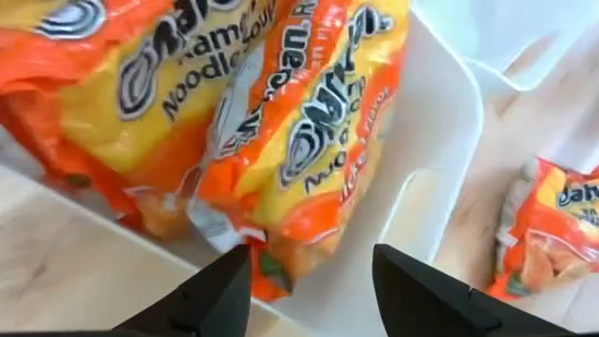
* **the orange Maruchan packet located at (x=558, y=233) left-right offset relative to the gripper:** 20.4 cm right.
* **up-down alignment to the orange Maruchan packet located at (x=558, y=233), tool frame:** 6.1 cm down.
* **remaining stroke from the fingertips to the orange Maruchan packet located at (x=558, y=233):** 14.8 cm.
